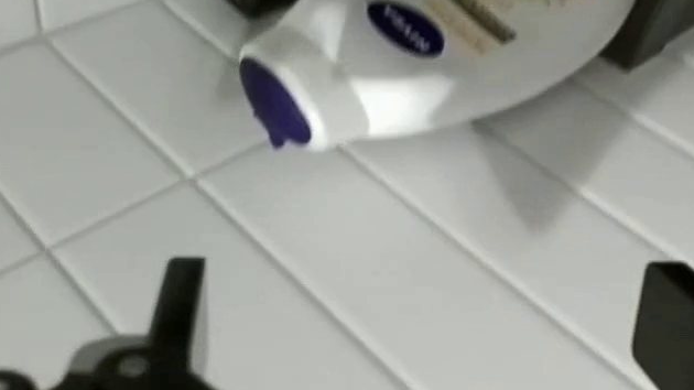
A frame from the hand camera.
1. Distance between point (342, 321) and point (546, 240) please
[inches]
about 4.4 inches
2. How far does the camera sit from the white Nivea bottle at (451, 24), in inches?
about 16.0 inches
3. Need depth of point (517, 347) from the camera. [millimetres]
about 344 millimetres
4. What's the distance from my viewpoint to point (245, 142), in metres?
about 0.407 metres
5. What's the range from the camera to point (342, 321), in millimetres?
about 340 millimetres
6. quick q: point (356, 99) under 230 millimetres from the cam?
no
